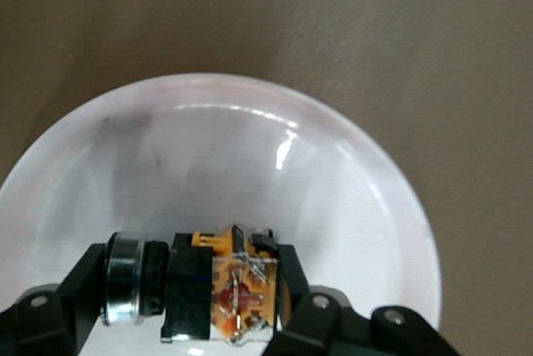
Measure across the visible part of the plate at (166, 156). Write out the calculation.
Physical span ~ 16.2 cm
Opposite edges: (0, 190), (420, 203)
Apparent span = sqrt((420 - 0)**2 + (203 - 190)**2) = 420 px
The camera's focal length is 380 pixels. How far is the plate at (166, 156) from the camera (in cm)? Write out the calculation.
Depth = focal length * physical span / apparent span = 380 * 16.2 / 420 = 14.7 cm
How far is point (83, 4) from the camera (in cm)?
15.6
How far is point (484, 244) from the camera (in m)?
0.166
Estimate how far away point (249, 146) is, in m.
0.157
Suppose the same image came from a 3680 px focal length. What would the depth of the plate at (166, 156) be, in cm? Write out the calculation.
Depth = focal length * physical span / apparent span = 3680 * 16.2 / 420 = 141.9 cm
